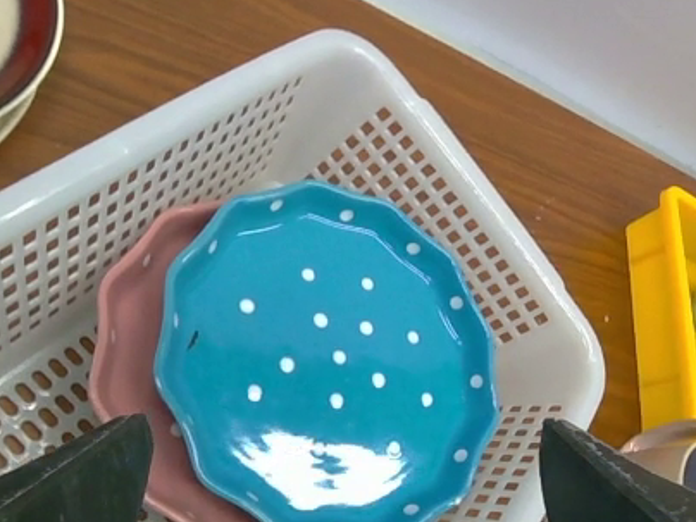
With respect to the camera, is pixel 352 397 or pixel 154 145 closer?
pixel 154 145

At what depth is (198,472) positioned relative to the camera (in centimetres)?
28.9

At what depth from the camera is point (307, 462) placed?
1.074 ft

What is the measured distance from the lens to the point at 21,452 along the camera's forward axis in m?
0.310

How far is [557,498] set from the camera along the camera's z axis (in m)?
0.129

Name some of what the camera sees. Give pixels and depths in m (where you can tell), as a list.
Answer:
- pink plate (128, 405)
- blue dotted plate (326, 362): 0.355 m

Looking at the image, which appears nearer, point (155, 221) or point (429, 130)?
point (155, 221)

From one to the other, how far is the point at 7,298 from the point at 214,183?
129 millimetres

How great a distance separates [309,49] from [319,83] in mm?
25

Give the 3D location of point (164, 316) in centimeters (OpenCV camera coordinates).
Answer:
(-8.4, 2.6, 31.0)

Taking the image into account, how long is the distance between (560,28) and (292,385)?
1.549ft

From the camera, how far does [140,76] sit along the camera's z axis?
0.427m

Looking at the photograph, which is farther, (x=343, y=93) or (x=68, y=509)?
(x=343, y=93)

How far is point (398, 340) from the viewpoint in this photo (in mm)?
382

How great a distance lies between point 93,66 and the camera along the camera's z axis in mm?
412

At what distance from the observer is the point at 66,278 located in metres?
0.308

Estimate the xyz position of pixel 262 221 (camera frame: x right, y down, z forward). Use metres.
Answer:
(-0.045, -0.021, 0.366)

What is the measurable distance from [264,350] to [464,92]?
0.352 metres
